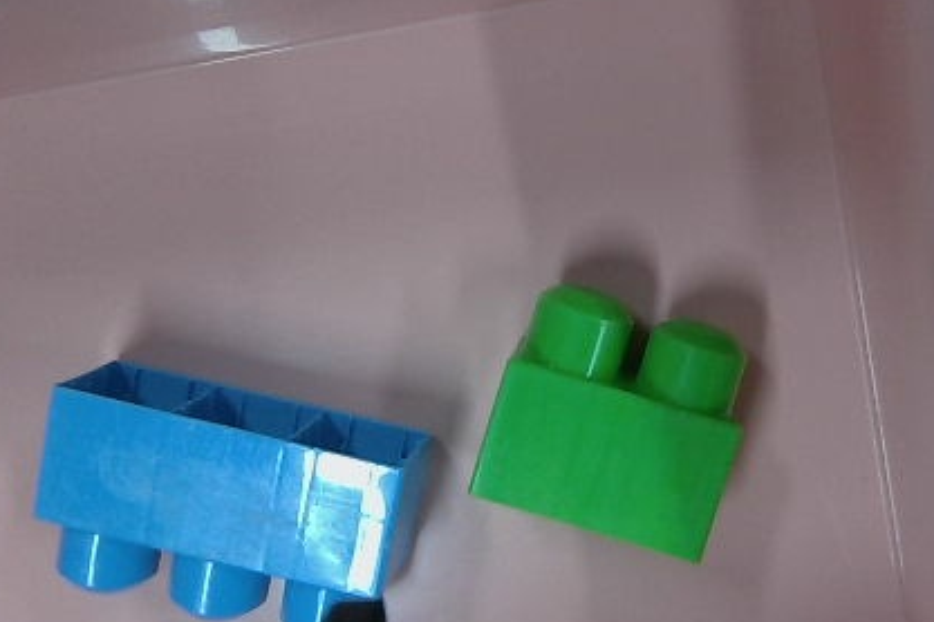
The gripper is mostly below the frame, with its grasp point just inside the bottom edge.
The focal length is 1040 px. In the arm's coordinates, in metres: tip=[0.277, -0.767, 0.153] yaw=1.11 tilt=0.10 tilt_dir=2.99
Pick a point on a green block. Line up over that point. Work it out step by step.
Green block: at (596, 446)
Going straight down, the gripper lands at: (683, 459)
Error right in the image: about -0.023 m
Error up in the image: about 0.004 m
Image right, in the arm's axes = (cos(yaw), sin(yaw)) = (cos(1.11), sin(1.11)) = (0.445, 0.896)
Image up, in the arm's axes = (-sin(yaw), cos(yaw)) = (-0.896, 0.445)
Move = error right * image right + error up * image up = -0.023 * (0.445, 0.896) + 0.004 * (-0.896, 0.445) = (-0.014, -0.019) m
New position = tip + move = (0.277, -0.767) + (-0.014, -0.019) = (0.263, -0.786) m
Distance to move = sqrt((-0.014)^2 + (-0.019)^2) = 0.024 m
Lined up before moving (within 0.02 m)? 0.024 >= 0.02, so no
